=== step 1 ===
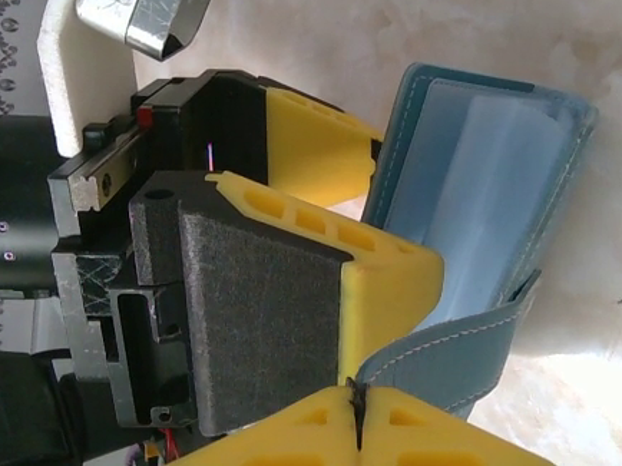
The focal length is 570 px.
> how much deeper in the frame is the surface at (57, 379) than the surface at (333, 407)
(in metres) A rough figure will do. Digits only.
0.31
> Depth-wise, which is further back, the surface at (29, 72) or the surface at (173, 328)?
surface at (29, 72)
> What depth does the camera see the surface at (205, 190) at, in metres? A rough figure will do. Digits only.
0.13
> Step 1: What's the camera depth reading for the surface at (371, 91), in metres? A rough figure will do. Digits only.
0.25
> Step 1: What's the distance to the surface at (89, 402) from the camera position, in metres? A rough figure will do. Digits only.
0.40
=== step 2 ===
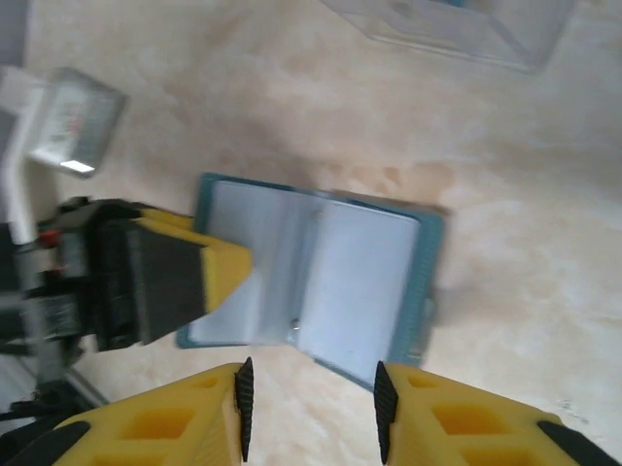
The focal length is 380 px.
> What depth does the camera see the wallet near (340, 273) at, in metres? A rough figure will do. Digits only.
0.22
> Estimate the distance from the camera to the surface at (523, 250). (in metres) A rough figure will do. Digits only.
0.18
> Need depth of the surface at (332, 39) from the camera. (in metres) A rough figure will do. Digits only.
0.24
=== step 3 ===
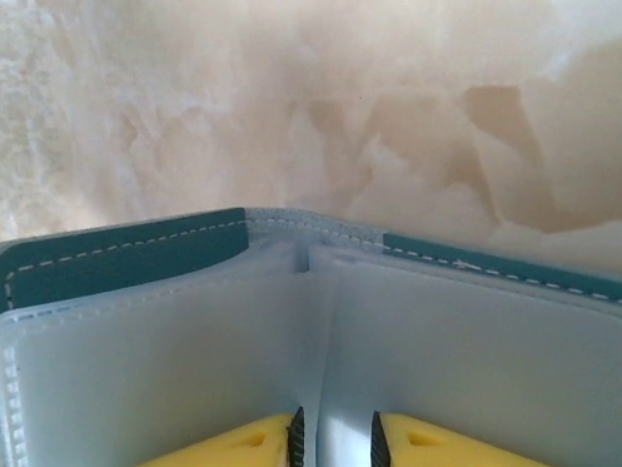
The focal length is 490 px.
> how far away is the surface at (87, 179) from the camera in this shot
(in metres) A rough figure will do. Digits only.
0.21
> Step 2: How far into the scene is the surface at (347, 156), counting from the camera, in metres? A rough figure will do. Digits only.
0.23
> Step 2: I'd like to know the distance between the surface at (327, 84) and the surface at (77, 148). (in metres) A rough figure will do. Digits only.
0.15
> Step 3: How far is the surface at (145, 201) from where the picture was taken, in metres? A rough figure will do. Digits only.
0.17
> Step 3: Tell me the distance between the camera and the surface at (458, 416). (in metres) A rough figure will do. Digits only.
0.08
